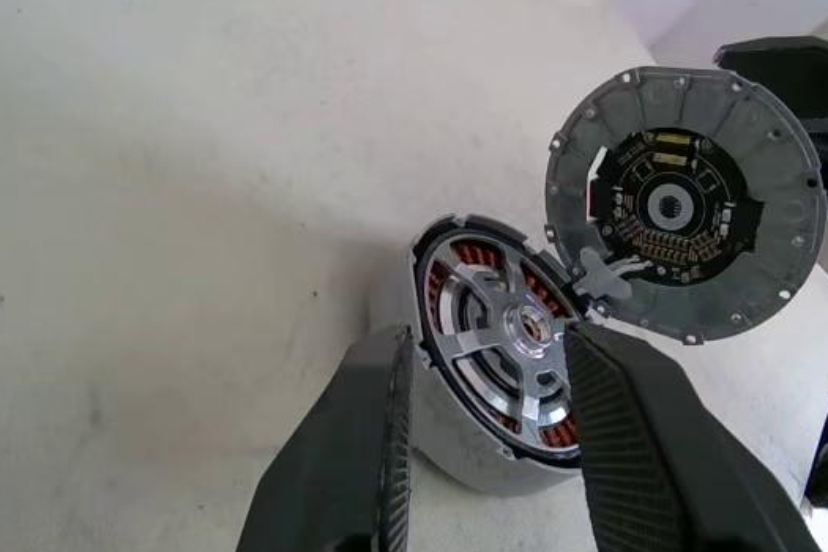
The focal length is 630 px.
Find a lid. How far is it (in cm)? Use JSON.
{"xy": [685, 197], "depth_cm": 19.0}
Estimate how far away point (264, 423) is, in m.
0.168
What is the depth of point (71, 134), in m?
0.180
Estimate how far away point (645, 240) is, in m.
0.202
